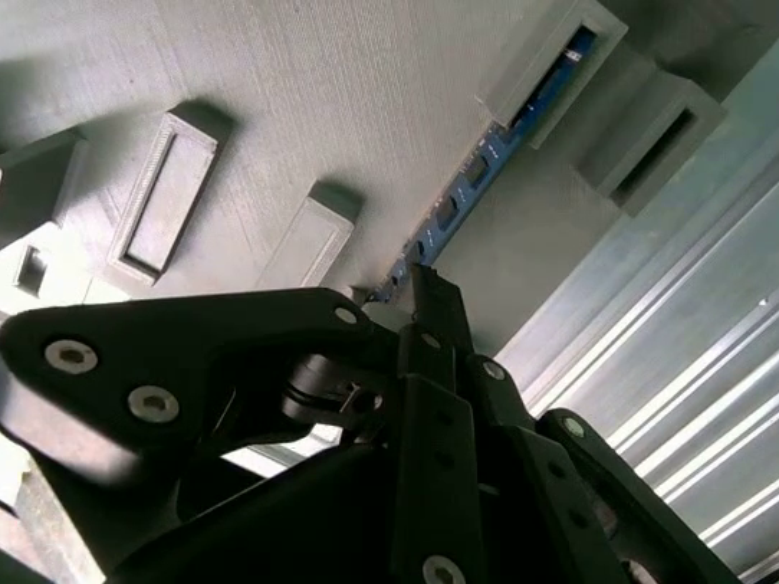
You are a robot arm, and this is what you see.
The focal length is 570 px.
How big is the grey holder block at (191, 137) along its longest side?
I'd say 0.06 meters.
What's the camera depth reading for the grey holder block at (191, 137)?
Around 0.17 meters.
